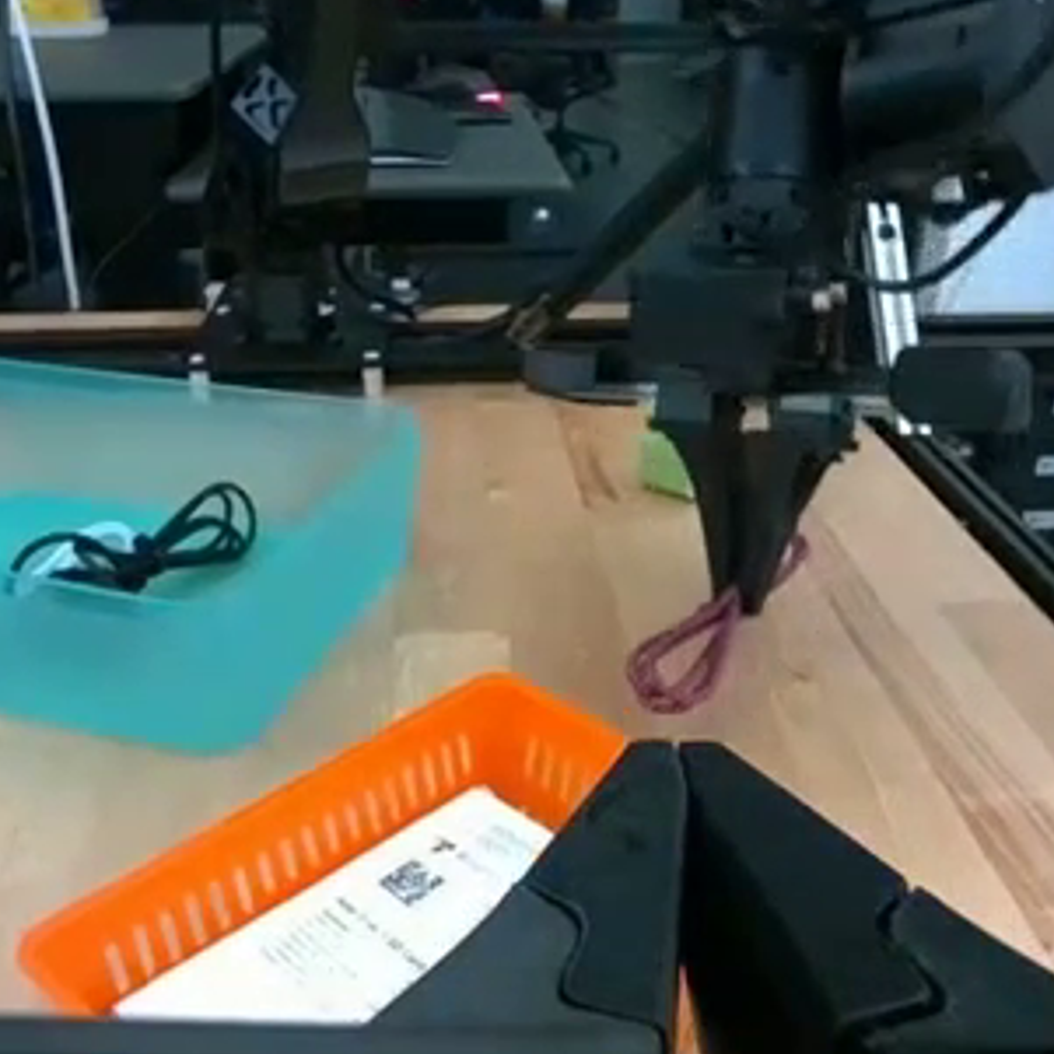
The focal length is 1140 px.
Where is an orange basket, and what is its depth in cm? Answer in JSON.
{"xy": [505, 740], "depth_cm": 33.8}
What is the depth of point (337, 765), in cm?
30.3
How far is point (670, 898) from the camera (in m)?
0.072
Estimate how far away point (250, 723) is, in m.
0.401
